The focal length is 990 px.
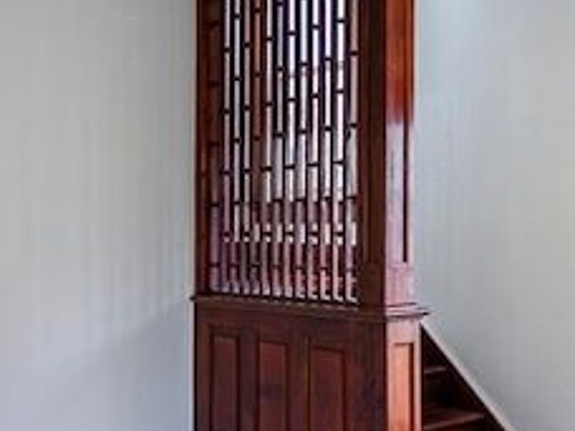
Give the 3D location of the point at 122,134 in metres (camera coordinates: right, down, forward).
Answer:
(-0.73, -0.35, 4.34)

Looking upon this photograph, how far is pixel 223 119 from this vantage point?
4500 millimetres

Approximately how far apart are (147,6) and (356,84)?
119 cm

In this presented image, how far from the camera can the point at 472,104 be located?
4804 millimetres

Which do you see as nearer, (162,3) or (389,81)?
(389,81)

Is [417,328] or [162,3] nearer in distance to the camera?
[417,328]

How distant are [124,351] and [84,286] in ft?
1.16

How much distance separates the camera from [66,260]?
4.16m

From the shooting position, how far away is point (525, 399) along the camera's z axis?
4.52 metres

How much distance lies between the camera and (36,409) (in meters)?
4.07

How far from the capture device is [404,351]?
3.66m

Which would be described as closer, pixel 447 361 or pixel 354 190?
pixel 354 190

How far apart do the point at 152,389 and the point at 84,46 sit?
5.04 feet

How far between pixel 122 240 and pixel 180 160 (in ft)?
1.57

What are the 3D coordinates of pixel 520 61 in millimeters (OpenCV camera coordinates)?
(1069, -702, 4553)

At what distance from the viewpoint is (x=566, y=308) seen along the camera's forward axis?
4341 mm

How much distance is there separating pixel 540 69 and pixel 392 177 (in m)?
1.25

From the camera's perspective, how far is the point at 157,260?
4.45 m

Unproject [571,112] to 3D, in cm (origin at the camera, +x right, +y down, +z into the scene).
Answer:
(124, -45, 433)

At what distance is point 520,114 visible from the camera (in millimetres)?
4543

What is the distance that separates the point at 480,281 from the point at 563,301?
495 mm
